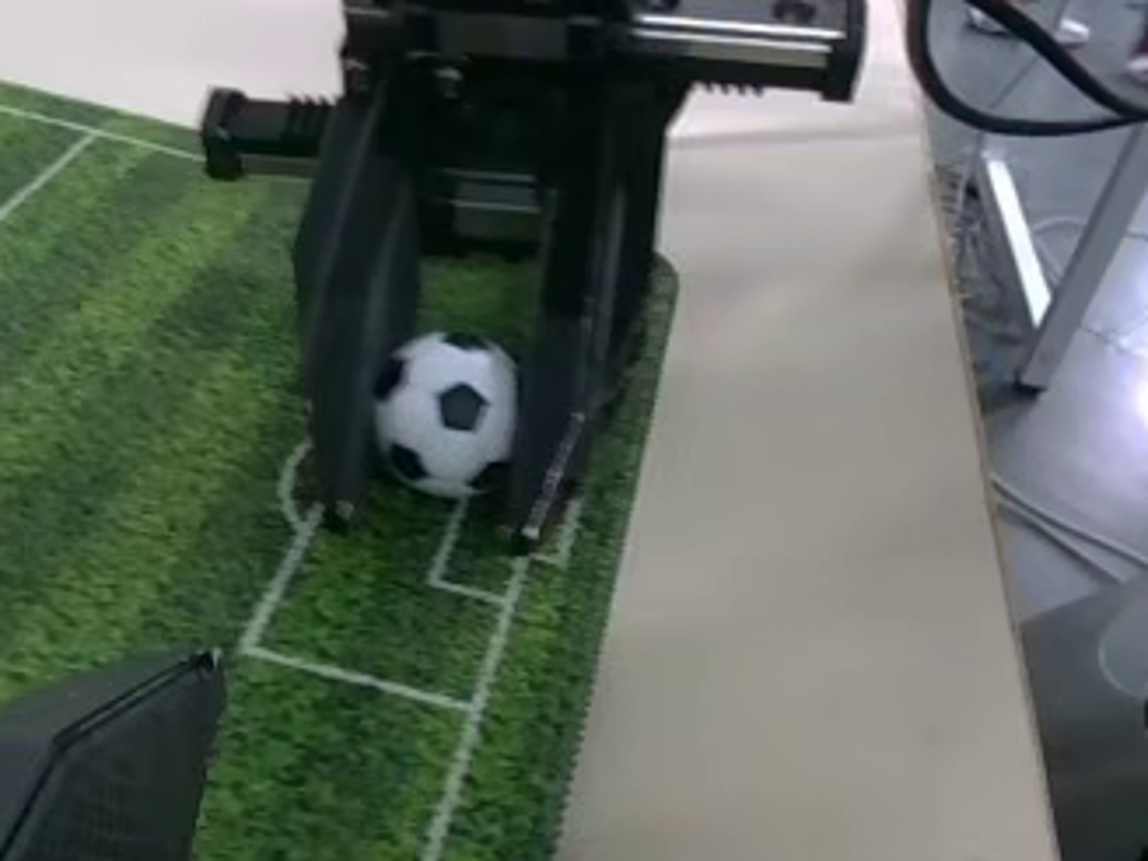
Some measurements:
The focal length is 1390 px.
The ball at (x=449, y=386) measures 0.8 inches across.
